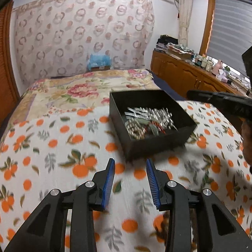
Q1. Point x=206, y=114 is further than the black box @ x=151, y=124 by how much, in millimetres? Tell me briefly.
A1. The gap is 93 millimeters.

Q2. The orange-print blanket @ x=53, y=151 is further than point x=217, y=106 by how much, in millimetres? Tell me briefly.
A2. The gap is 56 millimeters.

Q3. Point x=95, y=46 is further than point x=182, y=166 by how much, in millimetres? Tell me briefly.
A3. The gap is 1367 millimeters.

